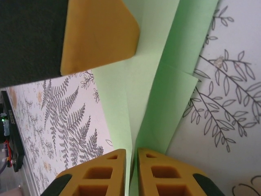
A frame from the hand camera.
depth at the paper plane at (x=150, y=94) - 0.09 m.
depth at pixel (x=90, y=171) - 0.07 m.
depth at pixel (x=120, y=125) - 0.11 m.
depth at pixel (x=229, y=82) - 0.06 m.
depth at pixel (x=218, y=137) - 0.07 m.
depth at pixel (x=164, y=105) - 0.08 m.
